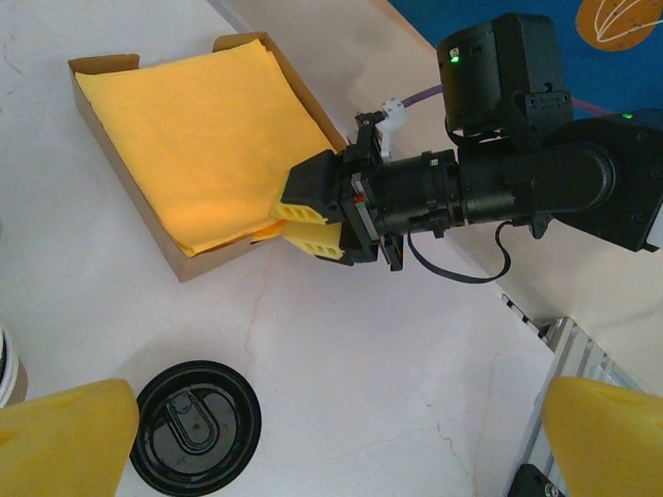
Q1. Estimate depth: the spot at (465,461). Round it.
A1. ~41 centimetres

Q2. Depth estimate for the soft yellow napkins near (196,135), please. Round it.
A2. ~39 centimetres

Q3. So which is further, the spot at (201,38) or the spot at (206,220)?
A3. The spot at (201,38)

